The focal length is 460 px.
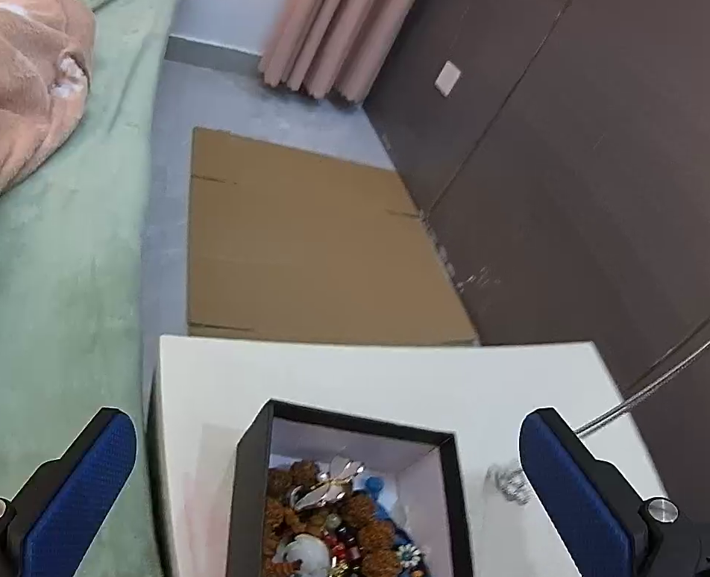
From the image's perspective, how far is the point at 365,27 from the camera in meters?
1.417

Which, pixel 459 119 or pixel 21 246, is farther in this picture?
pixel 459 119

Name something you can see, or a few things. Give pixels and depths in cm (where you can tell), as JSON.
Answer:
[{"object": "bed", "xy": [46, 281], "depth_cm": 23.9}, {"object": "black box", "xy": [348, 535], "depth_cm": 20.7}, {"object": "silver chain", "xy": [687, 356]}, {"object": "counter", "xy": [382, 371], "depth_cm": 31.7}]

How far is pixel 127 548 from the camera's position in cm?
17.4

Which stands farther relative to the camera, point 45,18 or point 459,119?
point 459,119

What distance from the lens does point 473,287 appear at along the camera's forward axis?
44.53 inches

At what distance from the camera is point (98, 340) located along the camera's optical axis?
0.235 metres

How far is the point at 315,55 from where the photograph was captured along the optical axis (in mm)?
1424

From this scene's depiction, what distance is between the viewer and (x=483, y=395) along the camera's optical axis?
0.345 m

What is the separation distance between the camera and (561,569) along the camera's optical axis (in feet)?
0.859

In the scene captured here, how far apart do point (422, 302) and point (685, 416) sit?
0.654m

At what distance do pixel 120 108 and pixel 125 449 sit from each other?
0.409 metres

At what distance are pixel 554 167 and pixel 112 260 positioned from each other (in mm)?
920

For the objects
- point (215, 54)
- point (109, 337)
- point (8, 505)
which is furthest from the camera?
point (215, 54)

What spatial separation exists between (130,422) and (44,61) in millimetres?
389

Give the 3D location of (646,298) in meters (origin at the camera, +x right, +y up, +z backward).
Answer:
(0.533, -0.022, -0.716)

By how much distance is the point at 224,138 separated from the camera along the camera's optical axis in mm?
1205

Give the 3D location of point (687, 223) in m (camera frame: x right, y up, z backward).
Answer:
(0.588, 0.109, -0.647)
